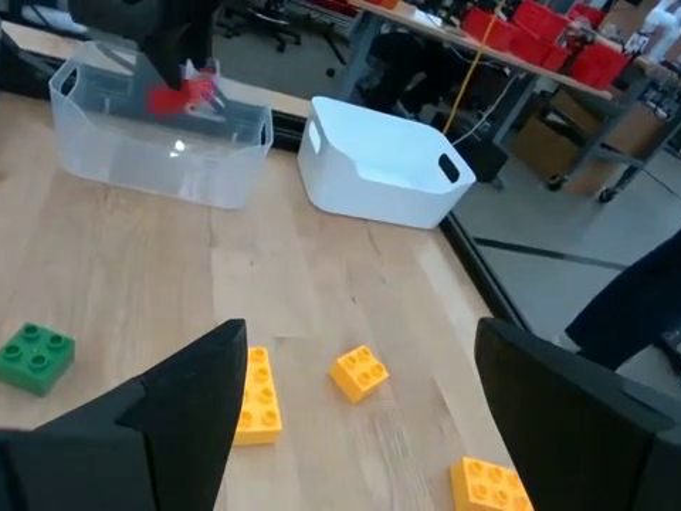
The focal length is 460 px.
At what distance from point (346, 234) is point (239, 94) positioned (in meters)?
0.196

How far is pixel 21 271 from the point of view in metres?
0.299

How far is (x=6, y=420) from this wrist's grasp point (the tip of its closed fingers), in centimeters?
22.9

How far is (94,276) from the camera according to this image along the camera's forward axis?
320mm

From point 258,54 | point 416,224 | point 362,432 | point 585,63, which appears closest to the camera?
point 362,432

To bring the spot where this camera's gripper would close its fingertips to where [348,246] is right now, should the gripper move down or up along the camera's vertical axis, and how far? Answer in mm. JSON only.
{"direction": "up", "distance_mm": 29}

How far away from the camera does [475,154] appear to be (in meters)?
2.713

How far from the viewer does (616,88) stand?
9.052 ft

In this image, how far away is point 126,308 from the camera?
31.1 cm

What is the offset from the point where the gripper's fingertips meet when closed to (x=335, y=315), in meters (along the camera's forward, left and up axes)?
(0.279, 0.009, -0.031)

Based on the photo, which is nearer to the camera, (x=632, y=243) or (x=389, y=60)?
(x=389, y=60)

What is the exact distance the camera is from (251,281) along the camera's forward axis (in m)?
0.378

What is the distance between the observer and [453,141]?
2723 millimetres

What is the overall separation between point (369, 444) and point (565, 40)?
261.9cm

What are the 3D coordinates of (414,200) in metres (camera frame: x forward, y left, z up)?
(0.509, -0.080, 0.060)

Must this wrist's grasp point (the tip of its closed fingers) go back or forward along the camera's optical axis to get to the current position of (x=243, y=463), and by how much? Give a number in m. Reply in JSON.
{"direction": "forward", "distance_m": 0.156}

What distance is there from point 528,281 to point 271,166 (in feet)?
6.228

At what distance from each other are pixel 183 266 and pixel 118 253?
1.95 inches

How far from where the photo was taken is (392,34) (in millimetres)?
2518

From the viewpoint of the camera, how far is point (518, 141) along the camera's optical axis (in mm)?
3424

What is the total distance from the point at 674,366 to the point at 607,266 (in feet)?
2.171

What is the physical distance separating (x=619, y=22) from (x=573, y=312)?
1.992m

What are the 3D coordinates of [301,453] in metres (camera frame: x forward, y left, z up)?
(0.285, 0.025, -0.123)

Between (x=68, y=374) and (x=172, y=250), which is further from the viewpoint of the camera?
(x=172, y=250)

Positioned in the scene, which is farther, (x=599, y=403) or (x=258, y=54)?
(x=258, y=54)

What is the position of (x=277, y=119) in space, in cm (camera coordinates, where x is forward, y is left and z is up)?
(57.4, 8.0, 16.9)

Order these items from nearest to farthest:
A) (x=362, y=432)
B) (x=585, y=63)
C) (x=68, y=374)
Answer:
(x=68, y=374) < (x=362, y=432) < (x=585, y=63)
